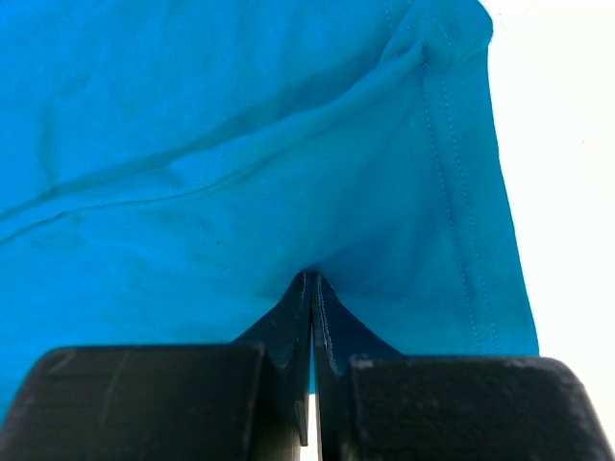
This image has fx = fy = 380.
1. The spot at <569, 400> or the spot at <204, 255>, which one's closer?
spot at <569, 400>
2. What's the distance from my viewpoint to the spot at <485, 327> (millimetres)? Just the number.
147
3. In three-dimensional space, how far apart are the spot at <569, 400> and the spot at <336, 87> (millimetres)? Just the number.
115
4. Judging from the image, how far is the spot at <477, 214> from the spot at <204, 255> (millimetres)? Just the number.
104
